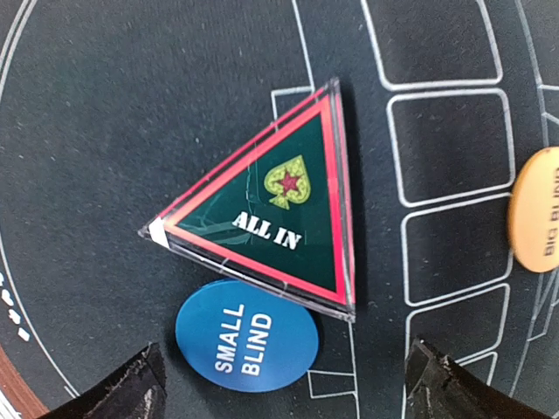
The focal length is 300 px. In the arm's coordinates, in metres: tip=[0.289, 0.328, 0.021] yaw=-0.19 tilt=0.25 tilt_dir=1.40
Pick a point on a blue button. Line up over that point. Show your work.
Blue button: at (247, 340)
Spot straight below the gripper: (288, 364)
Error right in the picture ≈ -0.013 m
Error up in the picture ≈ 0.012 m
Picture right, in the arm's axes = (cos(yaw), sin(yaw)) = (cos(-0.19), sin(-0.19)) = (0.982, -0.189)
Picture up, in the arm's axes = (-sin(yaw), cos(yaw)) = (0.189, 0.982)
Move = error right × picture right + error up × picture up = -0.013 × (0.982, -0.189) + 0.012 × (0.189, 0.982) = (-0.010, 0.014) m
Goal = tip + move = (0.289, 0.328) + (-0.010, 0.014) = (0.279, 0.342) m
Length of the move = √((-0.010)² + 0.014²) = 0.017 m
Lined up before moving (within 0.02 m)? 0.017 < 0.02, so yes
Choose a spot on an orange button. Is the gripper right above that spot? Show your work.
Orange button: at (534, 201)
Spot straight below the gripper: (288, 364)
Error right in the picture ≈ 0.090 m
Error up in the picture ≈ 0.057 m
Picture right, in the arm's axes = (cos(yaw), sin(yaw)) = (cos(-0.19), sin(-0.19)) = (0.982, -0.189)
Picture up, in the arm's axes = (-sin(yaw), cos(yaw)) = (0.189, 0.982)
Move = error right × picture right + error up × picture up = 0.090 × (0.982, -0.189) + 0.057 × (0.189, 0.982) = (0.099, 0.039) m
Goal = tip + move = (0.289, 0.328) + (0.099, 0.039) = (0.388, 0.367) m
Length of the move = √(0.099² + 0.039²) = 0.106 m
Lined up (within 0.02 m)? 0.106 ≥ 0.02, so no
